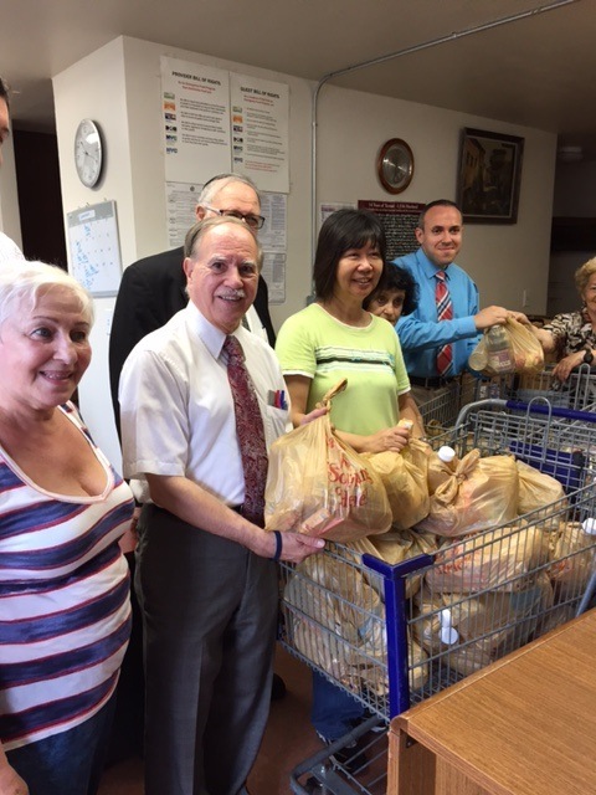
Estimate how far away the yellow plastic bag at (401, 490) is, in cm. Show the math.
Opposite edges: (411, 440), (411, 528)
Physical size ≈ 18.5 cm
Size in pixels = 528 - 440 = 88 px
Focal length ≈ 610 px
Distance = focal length · physical size / size in pixels = 610 · 18.5 / 88 = 128.2 cm
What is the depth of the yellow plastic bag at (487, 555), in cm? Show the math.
Opposite edges: (426, 572), (547, 560)
Physical size ≈ 24.6 cm
Size in pixels = √((547 - 426)² + (572 - 560)²) = 122 px
Distance = focal length · physical size / size in pixels = 610 · 24.6 / 122 = 123.0 cm
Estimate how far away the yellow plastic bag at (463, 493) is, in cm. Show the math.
Opposite edges: (430, 497), (518, 497)
Physical size ≈ 18.8 cm
Size in pixels = 518 - 430 = 88 px
Distance = focal length · physical size / size in pixels = 610 · 18.8 / 88 = 130.3 cm
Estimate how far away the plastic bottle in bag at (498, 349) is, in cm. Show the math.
Opposite edges: (497, 325), (502, 373)
Physical size ≈ 17.4 cm
Size in pixels = √((502 - 497)² + (373 - 325)²) = 48 px
Distance = focal length · physical size / size in pixels = 610 · 17.4 / 48 = 221.1 cm
